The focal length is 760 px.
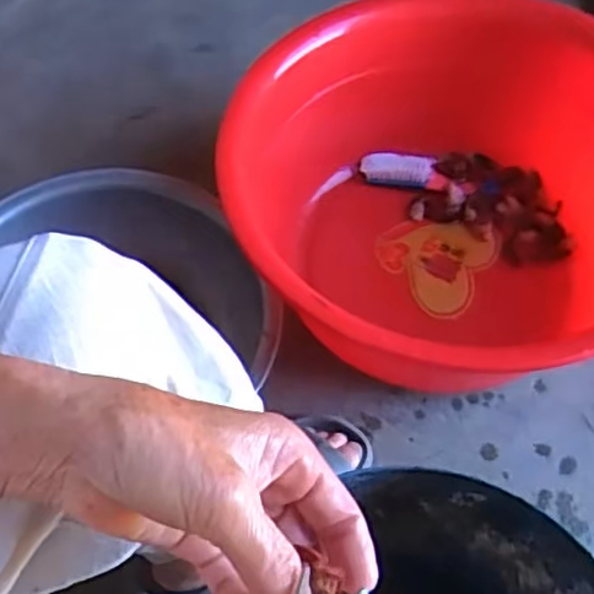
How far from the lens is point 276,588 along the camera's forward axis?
0.257 metres

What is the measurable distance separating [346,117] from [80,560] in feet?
2.133

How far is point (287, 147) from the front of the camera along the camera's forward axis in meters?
0.849

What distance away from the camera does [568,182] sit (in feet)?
2.949

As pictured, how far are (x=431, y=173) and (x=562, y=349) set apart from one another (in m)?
0.374

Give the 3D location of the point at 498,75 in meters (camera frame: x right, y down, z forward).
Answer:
(0.222, -0.240, 0.895)

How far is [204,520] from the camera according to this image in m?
0.249

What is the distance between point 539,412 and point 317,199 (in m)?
0.339

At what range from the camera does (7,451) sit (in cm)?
25.5

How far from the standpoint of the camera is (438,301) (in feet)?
2.815

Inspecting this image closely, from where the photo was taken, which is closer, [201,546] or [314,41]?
[201,546]

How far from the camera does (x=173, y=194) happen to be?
79.8 cm

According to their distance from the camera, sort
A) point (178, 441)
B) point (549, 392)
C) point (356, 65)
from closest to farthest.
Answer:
point (178, 441)
point (549, 392)
point (356, 65)

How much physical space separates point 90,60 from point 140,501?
2.999ft

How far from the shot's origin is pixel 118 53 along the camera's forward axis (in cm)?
106.2

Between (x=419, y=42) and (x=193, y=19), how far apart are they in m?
0.371

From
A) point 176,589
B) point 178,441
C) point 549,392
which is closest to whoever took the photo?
point 178,441

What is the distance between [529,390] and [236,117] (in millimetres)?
414

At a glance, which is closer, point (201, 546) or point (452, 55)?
point (201, 546)

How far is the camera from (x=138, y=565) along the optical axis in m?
0.657

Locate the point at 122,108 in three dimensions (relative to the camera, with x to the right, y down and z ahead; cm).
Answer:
(-22.9, -24.1, 101.6)

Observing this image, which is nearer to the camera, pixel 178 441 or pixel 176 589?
pixel 178 441

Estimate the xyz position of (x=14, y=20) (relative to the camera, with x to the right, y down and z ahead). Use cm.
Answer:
(-38.8, -37.3, 107.5)
